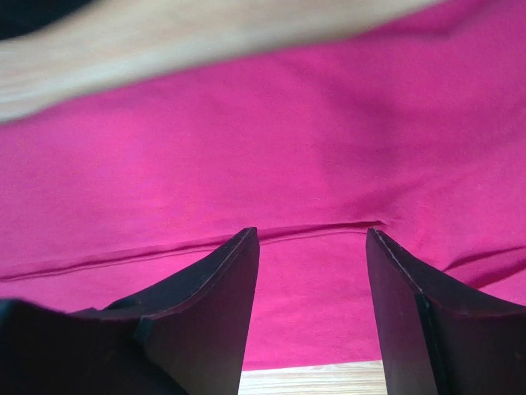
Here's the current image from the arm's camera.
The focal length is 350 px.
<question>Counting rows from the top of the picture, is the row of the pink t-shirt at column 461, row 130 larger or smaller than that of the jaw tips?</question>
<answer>The row number is smaller for the pink t-shirt at column 461, row 130.</answer>
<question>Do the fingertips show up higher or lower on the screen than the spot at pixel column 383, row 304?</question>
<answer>In the picture, the fingertips appear higher than the spot at pixel column 383, row 304.</answer>
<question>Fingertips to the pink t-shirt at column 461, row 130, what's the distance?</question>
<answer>The straight-line distance between the gripper tips and the pink t-shirt is 4.0 inches.</answer>
